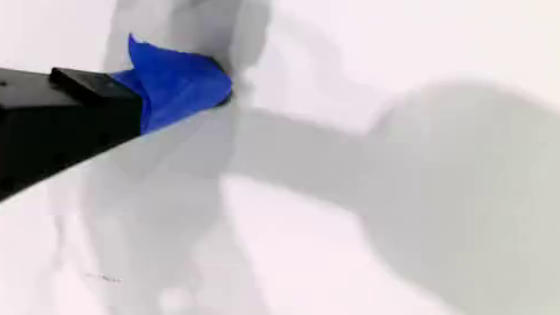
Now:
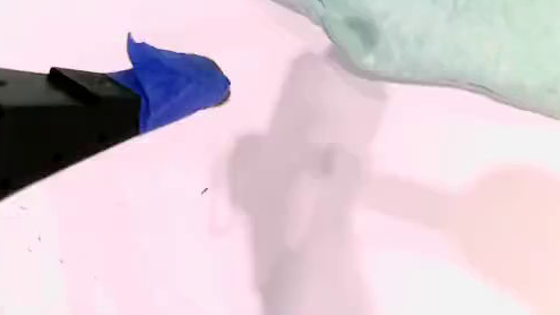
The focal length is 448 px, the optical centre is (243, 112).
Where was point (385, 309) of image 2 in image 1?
out of view
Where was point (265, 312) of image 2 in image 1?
out of view
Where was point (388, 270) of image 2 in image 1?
out of view
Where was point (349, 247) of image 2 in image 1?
out of view
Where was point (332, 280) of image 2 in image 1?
out of view
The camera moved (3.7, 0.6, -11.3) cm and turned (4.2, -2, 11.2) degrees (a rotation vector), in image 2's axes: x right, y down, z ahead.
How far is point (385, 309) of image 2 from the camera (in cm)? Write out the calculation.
Same point in image 1: out of view, so can't triangulate
Estimated depth ≈ 16.4 cm
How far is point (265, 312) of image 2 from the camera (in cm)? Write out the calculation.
Same point in image 1: out of view, so can't triangulate
Estimated depth ≈ 19.2 cm
